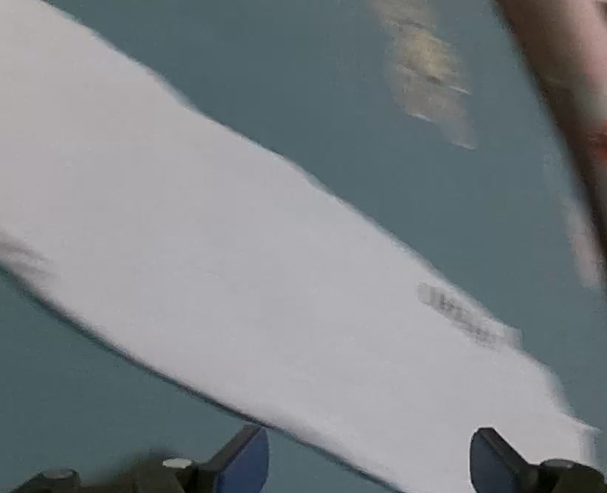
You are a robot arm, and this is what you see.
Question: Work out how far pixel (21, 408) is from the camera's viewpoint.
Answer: 13.2 centimetres

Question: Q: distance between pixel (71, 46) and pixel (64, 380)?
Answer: 11.7 centimetres

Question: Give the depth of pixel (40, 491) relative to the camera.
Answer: 8.5 centimetres

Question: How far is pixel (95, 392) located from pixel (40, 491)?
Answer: 6.9 centimetres

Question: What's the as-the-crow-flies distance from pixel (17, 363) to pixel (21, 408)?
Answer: 1.2 centimetres

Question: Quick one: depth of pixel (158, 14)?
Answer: 22.3 centimetres

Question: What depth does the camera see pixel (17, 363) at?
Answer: 13.5 centimetres

